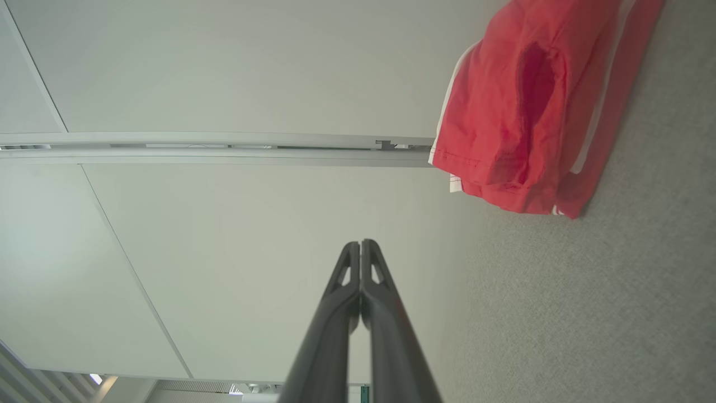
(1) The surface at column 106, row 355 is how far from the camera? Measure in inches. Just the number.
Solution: 48.2
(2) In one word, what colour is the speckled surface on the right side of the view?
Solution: Grey
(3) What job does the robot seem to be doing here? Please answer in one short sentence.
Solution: It seems to be handling or folding a piece of red clothing.
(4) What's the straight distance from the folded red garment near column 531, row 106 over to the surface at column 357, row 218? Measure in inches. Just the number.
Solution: 23.7
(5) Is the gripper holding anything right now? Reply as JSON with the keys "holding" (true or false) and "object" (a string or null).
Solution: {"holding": false, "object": null}
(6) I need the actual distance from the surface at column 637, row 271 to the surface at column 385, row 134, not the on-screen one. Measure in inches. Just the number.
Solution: 22.0
